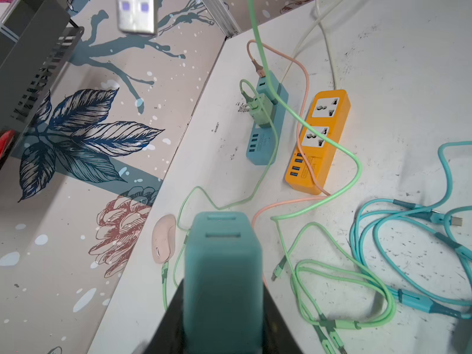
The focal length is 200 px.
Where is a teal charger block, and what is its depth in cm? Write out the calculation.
Location: (223, 286)
Edges: (183, 283), (262, 283)
Apparent size = 262 - 183 = 79 px
Actual size ≈ 2.6 cm
Distance from the camera = focal length × actual size / apparent size = 200 × 2.6 / 79 = 6.6 cm
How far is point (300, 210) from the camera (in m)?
0.312
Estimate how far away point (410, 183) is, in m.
0.241
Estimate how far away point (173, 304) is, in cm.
7.6
